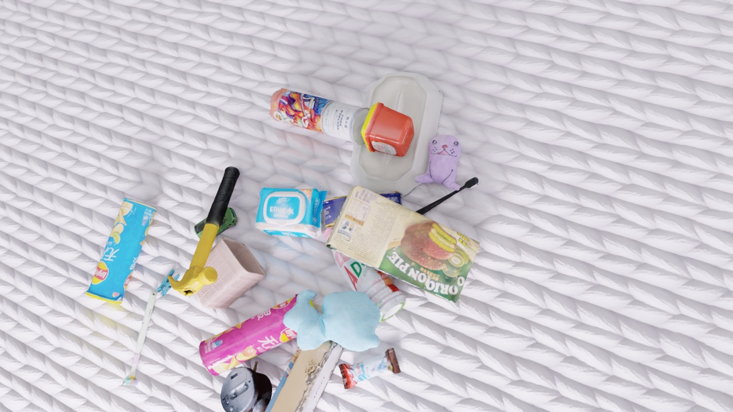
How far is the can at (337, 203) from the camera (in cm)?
95.3
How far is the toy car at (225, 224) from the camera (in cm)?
107.0
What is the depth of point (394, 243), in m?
0.858
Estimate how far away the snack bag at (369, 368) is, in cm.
91.9
